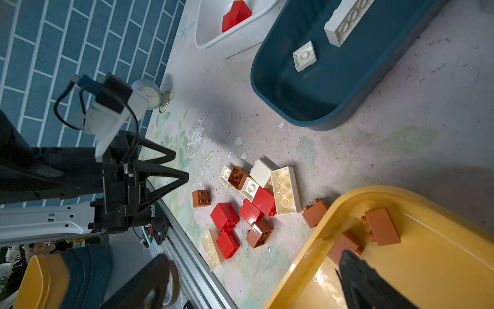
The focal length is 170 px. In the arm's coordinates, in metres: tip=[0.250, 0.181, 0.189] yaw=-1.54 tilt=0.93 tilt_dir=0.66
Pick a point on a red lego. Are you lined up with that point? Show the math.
Red lego: at (225, 218)
Spot straight below the gripper: (315, 235)
Error right in the picture ≈ -0.171 m
Error up in the picture ≈ 0.007 m
Picture right, in the arm's axes = (cos(yaw), sin(yaw)) = (cos(-1.54), sin(-1.54)) = (0.031, -1.000)
Picture up, in the arm's axes = (-sin(yaw), cos(yaw)) = (1.000, 0.031)
Move = error right × picture right + error up × picture up = -0.171 × (0.031, -1.000) + 0.007 × (1.000, 0.031) = (0.002, 0.171) m
Target = tip + move = (0.250, 0.181) + (0.002, 0.171) = (0.252, 0.352) m
Length of the move = √(0.002² + 0.171²) = 0.171 m
Lined up (within 0.02 m)? 0.171 ≥ 0.02, so no
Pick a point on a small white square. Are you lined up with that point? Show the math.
Small white square: at (304, 55)
Spot straight below the gripper: (315, 235)
Error right in the picture ≈ -0.009 m
Error up in the picture ≈ 0.245 m
Picture right, in the arm's axes = (cos(yaw), sin(yaw)) = (cos(-1.54), sin(-1.54)) = (0.031, -1.000)
Picture up, in the arm's axes = (-sin(yaw), cos(yaw)) = (1.000, 0.031)
Move = error right × picture right + error up × picture up = -0.009 × (0.031, -1.000) + 0.245 × (1.000, 0.031) = (0.245, 0.017) m
Target = tip + move = (0.250, 0.181) + (0.245, 0.017) = (0.495, 0.198) m
Length of the move = √(0.245² + 0.017²) = 0.246 m
Lined up (within 0.02 m)? 0.246 ≥ 0.02, so no
